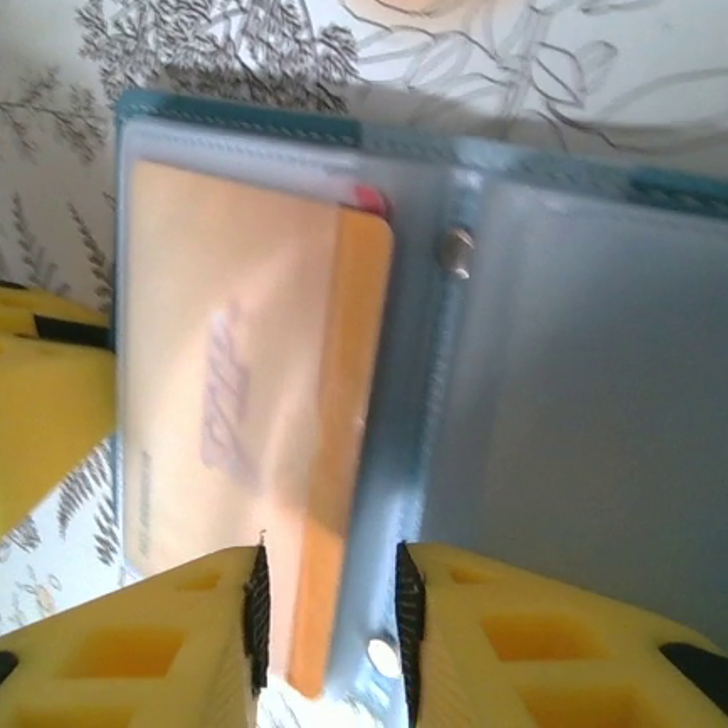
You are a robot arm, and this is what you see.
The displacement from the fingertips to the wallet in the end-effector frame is 36 mm to the right, 25 mm up and 3 mm forward.
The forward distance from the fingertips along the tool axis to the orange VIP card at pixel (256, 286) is 26 mm.
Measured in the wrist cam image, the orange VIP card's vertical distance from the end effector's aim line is 34 mm up.
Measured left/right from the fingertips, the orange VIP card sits 12 mm to the left.
